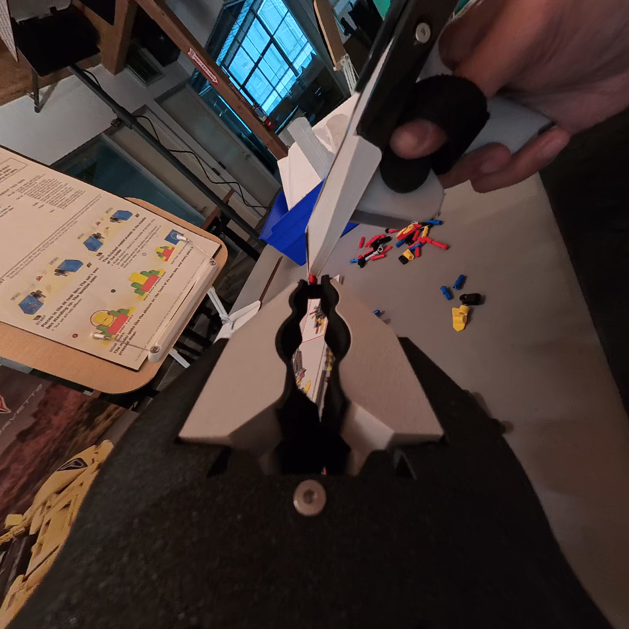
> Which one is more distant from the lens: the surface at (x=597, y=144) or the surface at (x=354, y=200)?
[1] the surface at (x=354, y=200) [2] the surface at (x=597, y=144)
[2] the surface at (x=597, y=144)
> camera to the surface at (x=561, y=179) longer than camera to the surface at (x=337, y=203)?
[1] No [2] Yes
[2] Yes
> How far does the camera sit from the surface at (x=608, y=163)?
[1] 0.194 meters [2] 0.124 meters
[1] 0.194 meters
